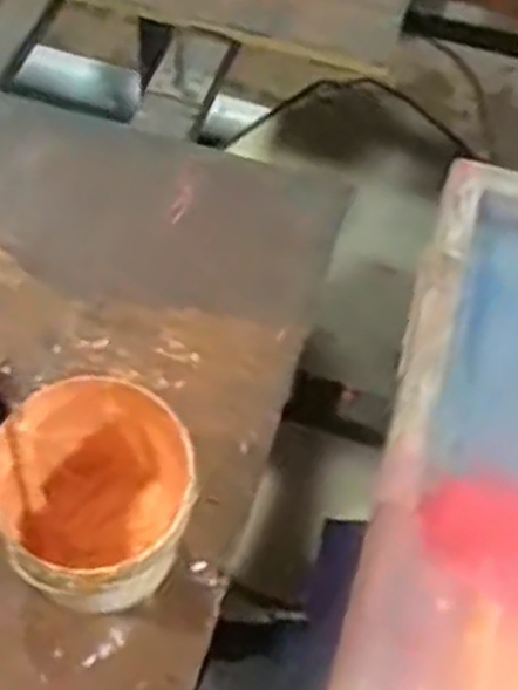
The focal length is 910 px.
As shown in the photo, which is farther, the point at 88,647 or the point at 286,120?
the point at 286,120

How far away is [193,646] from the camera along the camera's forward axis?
62.3 centimetres

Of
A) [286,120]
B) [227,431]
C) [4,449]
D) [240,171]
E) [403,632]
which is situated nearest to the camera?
[4,449]

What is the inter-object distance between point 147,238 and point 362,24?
17.12 inches

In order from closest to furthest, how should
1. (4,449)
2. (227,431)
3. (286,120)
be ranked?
(4,449), (227,431), (286,120)

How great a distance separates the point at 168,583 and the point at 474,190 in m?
0.428

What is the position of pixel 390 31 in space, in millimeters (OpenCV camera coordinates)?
(152, -363, 1051)

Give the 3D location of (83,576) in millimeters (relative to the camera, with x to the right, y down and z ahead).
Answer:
(-101, 133, 524)

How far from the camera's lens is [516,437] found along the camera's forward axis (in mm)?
762

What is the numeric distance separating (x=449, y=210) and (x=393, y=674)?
392mm

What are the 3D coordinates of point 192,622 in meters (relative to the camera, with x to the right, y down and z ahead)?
(-0.046, 0.189, 0.631)

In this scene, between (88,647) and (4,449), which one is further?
(88,647)

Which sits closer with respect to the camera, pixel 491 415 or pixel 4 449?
pixel 4 449

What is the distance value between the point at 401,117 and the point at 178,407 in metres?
1.072

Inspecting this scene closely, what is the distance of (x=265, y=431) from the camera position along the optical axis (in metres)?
0.718

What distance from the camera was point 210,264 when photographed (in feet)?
2.854

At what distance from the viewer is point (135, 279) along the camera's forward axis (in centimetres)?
82.1

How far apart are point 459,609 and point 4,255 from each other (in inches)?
18.35

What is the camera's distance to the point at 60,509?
0.637 metres

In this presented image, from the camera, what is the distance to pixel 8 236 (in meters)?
0.837

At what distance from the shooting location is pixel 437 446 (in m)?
0.731

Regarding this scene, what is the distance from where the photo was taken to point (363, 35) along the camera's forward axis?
3.461ft

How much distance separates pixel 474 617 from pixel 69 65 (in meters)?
1.642
